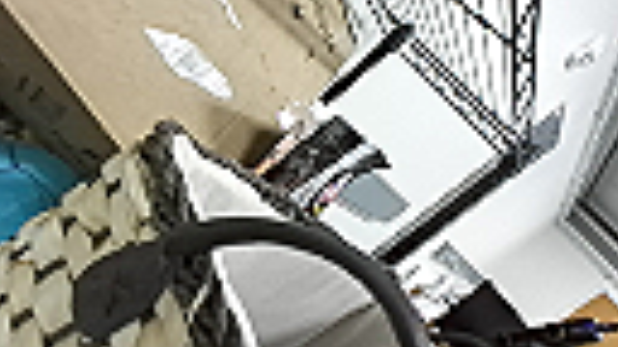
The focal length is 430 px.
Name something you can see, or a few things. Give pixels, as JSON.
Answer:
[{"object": "dark loop handle", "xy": [287, 233]}]

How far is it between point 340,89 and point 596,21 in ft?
3.212

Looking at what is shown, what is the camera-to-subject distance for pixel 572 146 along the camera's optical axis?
221.6 centimetres

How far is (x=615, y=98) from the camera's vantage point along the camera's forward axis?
185.4cm

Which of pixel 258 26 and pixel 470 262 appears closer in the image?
pixel 258 26

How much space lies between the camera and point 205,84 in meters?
0.304

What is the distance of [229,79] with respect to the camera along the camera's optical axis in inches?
12.65

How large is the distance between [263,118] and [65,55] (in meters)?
0.161

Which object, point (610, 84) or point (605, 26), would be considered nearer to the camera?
point (605, 26)

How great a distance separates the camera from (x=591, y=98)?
1789mm

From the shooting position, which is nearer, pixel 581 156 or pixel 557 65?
pixel 557 65

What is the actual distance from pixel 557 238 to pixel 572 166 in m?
1.553

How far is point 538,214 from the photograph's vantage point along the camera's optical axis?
318.7 cm

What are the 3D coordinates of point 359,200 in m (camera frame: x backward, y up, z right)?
(-1.306, -0.081, 0.155)

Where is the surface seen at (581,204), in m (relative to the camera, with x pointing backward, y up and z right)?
(-3.924, -0.294, 2.556)

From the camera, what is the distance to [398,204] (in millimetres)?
1460

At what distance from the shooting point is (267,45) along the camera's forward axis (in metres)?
0.345

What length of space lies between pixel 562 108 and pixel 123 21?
1848mm
